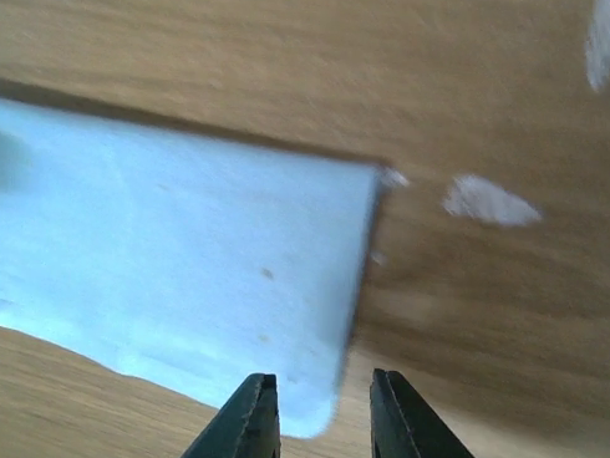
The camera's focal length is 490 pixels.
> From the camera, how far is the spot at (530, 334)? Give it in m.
0.100 m
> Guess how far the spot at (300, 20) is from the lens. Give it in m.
0.104 m
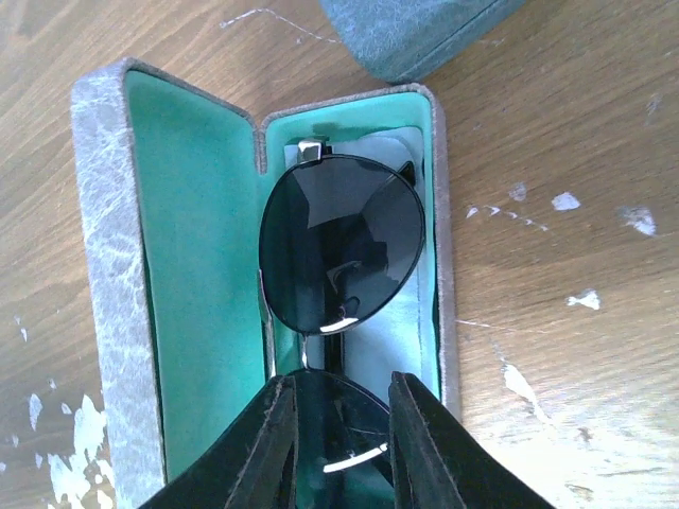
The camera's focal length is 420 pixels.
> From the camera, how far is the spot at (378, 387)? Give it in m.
0.157 m
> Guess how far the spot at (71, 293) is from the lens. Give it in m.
0.242 m
